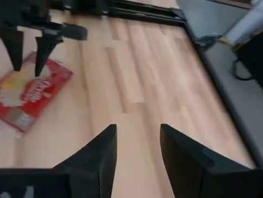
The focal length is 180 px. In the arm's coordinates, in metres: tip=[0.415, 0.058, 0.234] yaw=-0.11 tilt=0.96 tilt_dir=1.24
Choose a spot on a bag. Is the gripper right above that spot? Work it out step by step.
Bag: at (24, 94)
Spot straight below the gripper: (88, 183)
Gap right in the image ≈ -0.140 m
Gap up in the image ≈ 0.149 m
Image right, in the arm's axes = (cos(yaw), sin(yaw)) = (cos(-0.11), sin(-0.11)) = (0.994, -0.110)
Image up, in the arm's axes = (-sin(yaw), cos(yaw)) = (0.110, 0.994)
Move = gap right · image right + gap up · image up = -0.140 · (0.994, -0.110) + 0.149 · (0.110, 0.994) = (-0.123, 0.164) m
New position = tip + move = (0.415, 0.058) + (-0.123, 0.164) = (0.292, 0.222) m
Length of the move = √((-0.123)² + 0.164²) = 0.205 m
Lined up (within 0.02 m)? 0.205 ≥ 0.02, so no
